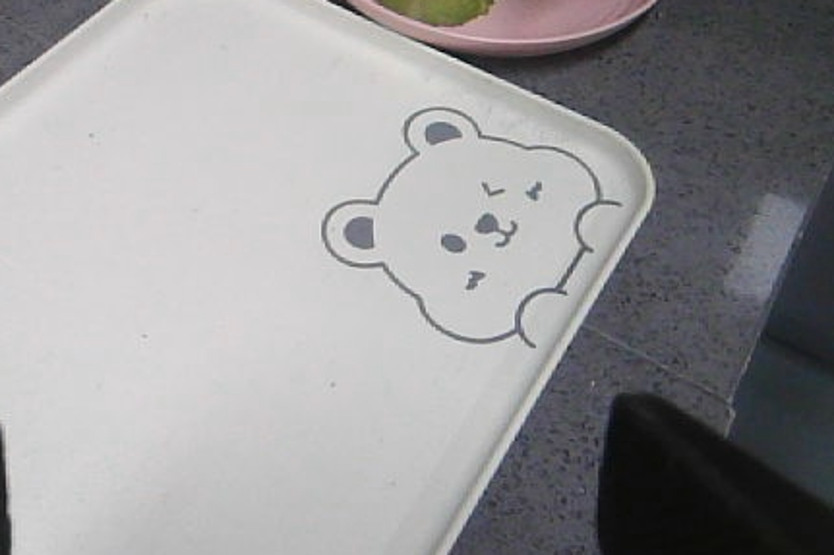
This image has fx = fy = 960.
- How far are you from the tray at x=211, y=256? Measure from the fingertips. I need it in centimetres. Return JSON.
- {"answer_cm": 27.1}
